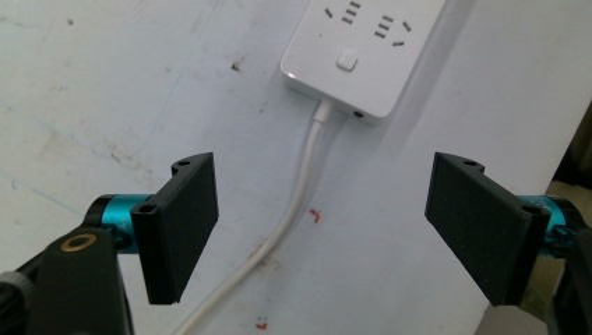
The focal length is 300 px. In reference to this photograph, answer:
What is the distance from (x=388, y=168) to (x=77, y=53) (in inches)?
11.12

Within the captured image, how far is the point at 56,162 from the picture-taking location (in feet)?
0.85

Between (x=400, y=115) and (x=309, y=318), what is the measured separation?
17.5cm

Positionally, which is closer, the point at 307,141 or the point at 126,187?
the point at 307,141

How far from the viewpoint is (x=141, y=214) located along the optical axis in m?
0.07

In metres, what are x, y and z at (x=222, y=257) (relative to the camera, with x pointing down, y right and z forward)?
(0.073, -0.059, 0.244)

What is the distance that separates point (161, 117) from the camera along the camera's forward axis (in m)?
0.25

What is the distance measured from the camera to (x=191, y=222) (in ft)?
0.29

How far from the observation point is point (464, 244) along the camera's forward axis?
0.294 ft

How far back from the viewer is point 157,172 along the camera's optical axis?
252mm

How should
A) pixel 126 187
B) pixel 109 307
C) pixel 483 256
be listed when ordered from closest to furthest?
pixel 109 307 < pixel 483 256 < pixel 126 187

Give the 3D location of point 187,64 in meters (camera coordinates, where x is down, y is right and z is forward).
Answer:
(-0.086, -0.091, 0.253)

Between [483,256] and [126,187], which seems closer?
[483,256]

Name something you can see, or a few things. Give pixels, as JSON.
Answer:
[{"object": "cord", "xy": [296, 203]}]

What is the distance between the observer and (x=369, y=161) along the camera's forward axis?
23.9 cm

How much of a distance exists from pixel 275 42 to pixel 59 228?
0.791 ft

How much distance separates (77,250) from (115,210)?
19 millimetres

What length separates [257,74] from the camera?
24.8 centimetres
